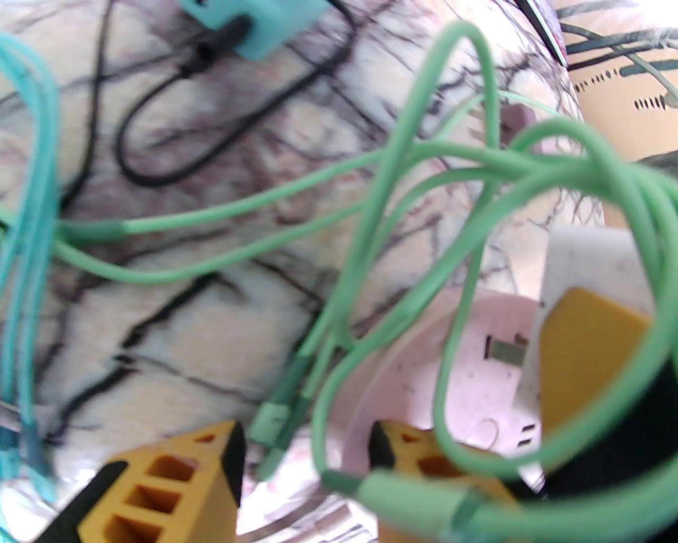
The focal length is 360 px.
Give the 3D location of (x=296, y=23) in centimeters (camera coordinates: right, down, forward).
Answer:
(-0.4, -7.2, 8.8)

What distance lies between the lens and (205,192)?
0.098 metres

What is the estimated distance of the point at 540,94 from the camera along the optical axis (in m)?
0.216

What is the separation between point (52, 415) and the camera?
74 mm

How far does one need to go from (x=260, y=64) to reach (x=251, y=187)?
0.145 feet

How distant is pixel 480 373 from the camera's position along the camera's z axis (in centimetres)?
9.8

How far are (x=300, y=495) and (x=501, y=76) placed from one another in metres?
0.260

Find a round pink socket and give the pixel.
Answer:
(466, 382)

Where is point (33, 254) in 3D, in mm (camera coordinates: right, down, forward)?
(-66, -2, 65)

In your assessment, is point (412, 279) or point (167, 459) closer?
point (167, 459)

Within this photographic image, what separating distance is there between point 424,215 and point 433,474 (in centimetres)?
10.1

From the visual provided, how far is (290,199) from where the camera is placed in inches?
4.38

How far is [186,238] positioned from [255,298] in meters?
0.027

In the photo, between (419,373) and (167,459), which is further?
(419,373)

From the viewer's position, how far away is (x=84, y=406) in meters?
0.080

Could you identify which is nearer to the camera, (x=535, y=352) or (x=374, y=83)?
(x=535, y=352)

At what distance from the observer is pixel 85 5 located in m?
0.074

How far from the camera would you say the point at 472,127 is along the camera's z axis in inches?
6.28
